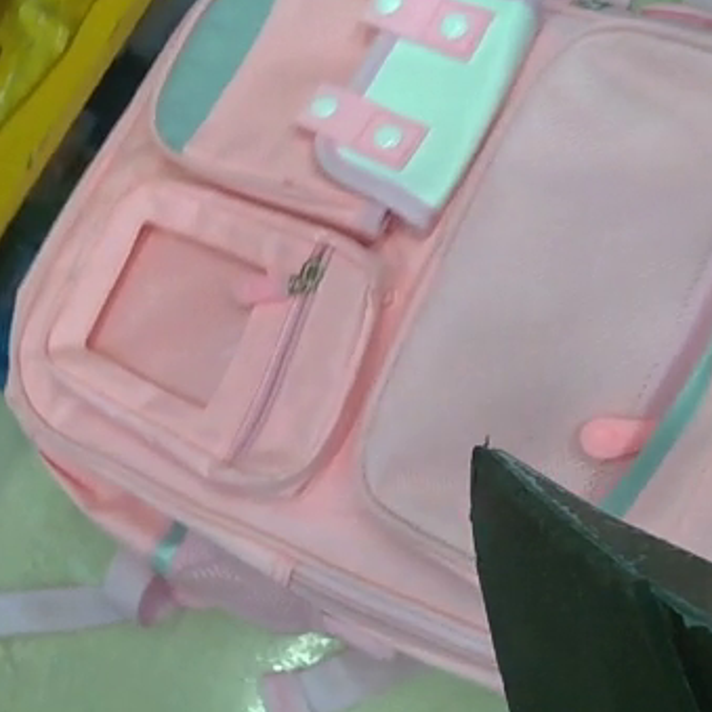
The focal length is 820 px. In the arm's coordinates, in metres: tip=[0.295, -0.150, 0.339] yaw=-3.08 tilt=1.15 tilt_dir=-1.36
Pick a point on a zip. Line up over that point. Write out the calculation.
Zip: pixel (305, 280)
Where the gripper would land: (385, 518)
Error right in the image ≈ -0.031 m
Error up in the image ≈ 0.098 m
Image right, in the arm's axes = (cos(yaw), sin(yaw)) = (cos(-3.08), sin(-3.08)) = (-0.998, -0.062)
Image up, in the arm's axes = (-sin(yaw), cos(yaw)) = (0.062, -0.998)
Move = error right × image right + error up × image up = -0.031 × (-0.998, -0.062) + 0.098 × (0.062, -0.998) = (0.037, -0.096) m
Goal = tip + move = (0.295, -0.150) + (0.037, -0.096) = (0.332, -0.246) m
Length of the move = √(0.037² + (-0.096)²) = 0.103 m
Lined up before moving (within 0.02 m)? 0.103 ≥ 0.02, so no
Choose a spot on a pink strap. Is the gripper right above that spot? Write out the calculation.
Pink strap: pixel (332, 687)
Where the gripper would land: (385, 518)
Error right in the image ≈ -0.057 m
Error up in the image ≈ -0.079 m
Image right, in the arm's axes = (cos(yaw), sin(yaw)) = (cos(-3.08), sin(-3.08)) = (-0.998, -0.062)
Image up, in the arm's axes = (-sin(yaw), cos(yaw)) = (0.062, -0.998)
Move = error right × image right + error up × image up = -0.057 × (-0.998, -0.062) + (-0.079) × (0.062, -0.998) = (0.052, 0.082) m
Goal = tip + move = (0.295, -0.150) + (0.052, 0.082) = (0.347, -0.068) m
Length of the move = √(0.052² + 0.082²) = 0.097 m
Lined up (within 0.02 m)? 0.097 ≥ 0.02, so no
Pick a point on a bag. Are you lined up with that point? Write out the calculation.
Bag: pixel (416, 206)
Where the gripper would land: (385, 518)
Error right in the image ≈ 0.018 m
Error up in the image ≈ 0.123 m
Image right, in the arm's axes = (cos(yaw), sin(yaw)) = (cos(-3.08), sin(-3.08)) = (-0.998, -0.062)
Image up, in the arm's axes = (-sin(yaw), cos(yaw)) = (0.062, -0.998)
Move = error right × image right + error up × image up = 0.018 × (-0.998, -0.062) + 0.123 × (0.062, -0.998) = (-0.010, -0.124) m
Goal = tip + move = (0.295, -0.150) + (-0.010, -0.124) = (0.285, -0.274) m
Length of the move = √((-0.010)² + (-0.124)²) = 0.124 m
Lined up (within 0.02 m)? 0.124 ≥ 0.02, so no
